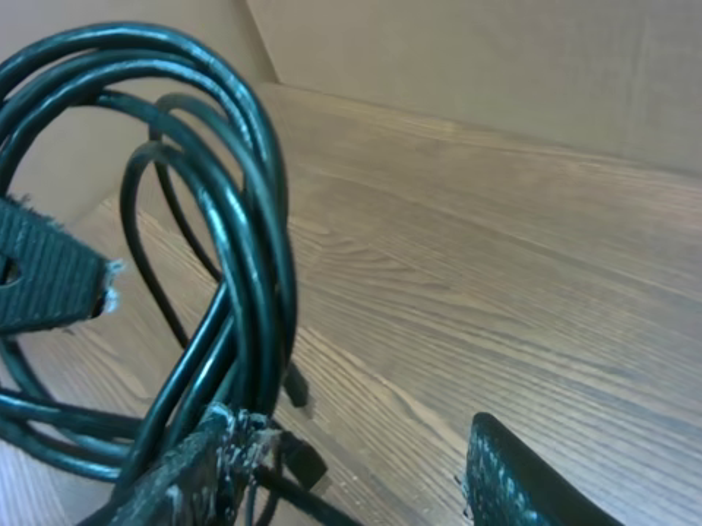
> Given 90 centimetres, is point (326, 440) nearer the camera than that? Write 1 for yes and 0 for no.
1
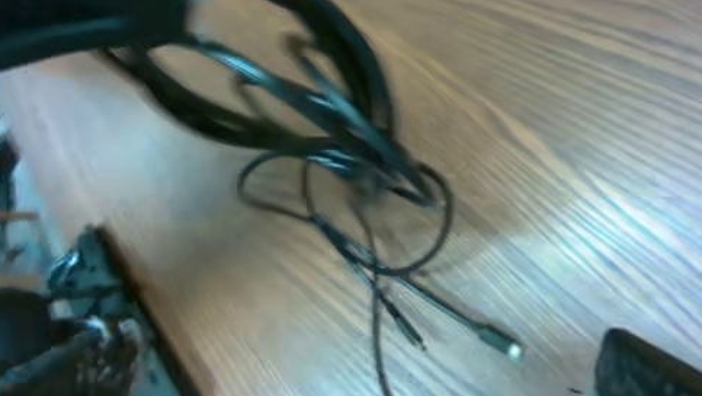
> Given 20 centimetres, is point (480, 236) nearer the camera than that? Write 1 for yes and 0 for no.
0
